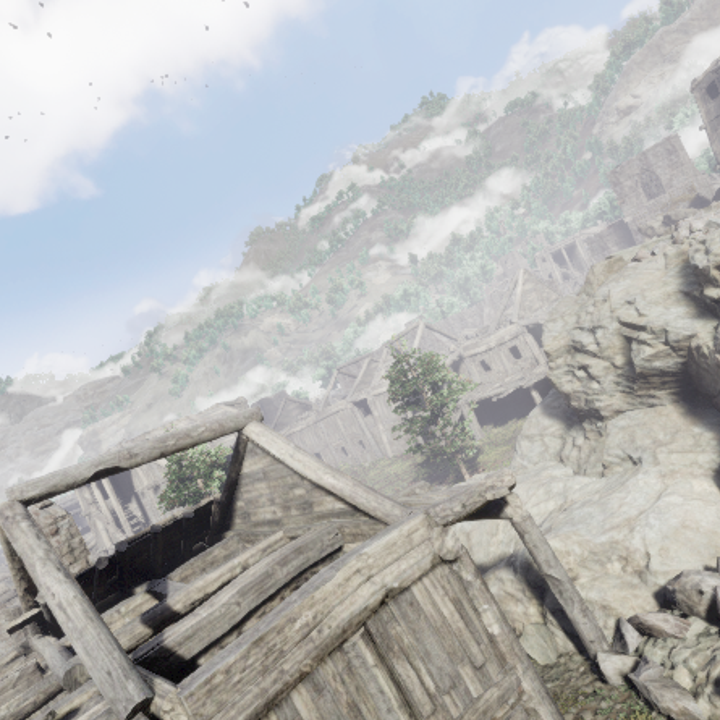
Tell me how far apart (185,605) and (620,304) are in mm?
13696

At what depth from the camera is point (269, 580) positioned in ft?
28.6

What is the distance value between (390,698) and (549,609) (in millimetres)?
6007

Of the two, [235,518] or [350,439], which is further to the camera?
[350,439]

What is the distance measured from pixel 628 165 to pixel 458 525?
44520mm

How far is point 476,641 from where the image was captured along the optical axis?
316 inches

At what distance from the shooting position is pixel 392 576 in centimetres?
747

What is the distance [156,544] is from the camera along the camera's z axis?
12630mm

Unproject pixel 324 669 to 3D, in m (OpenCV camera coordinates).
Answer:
(-0.46, 4.07, 6.48)

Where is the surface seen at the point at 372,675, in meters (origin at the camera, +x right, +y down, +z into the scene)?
(0.18, 4.31, 6.71)

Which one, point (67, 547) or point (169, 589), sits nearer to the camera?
point (169, 589)

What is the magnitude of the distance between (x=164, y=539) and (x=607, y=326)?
13698 mm

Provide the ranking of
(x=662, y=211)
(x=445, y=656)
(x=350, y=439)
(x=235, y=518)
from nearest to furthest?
(x=445, y=656) → (x=235, y=518) → (x=350, y=439) → (x=662, y=211)

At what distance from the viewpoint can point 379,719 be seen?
6.67m

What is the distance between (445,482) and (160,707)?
23.7 m

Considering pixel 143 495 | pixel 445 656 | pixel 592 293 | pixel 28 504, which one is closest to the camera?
pixel 445 656

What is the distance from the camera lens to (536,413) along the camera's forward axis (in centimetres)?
1999

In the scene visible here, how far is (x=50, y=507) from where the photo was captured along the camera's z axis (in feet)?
47.3

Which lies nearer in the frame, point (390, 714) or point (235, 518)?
point (390, 714)

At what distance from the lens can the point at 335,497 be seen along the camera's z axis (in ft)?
32.4

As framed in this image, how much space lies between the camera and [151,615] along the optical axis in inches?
371

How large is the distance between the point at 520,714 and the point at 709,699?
9.48 feet

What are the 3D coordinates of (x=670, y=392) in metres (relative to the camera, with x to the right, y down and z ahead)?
(8.62, 0.97, 14.27)
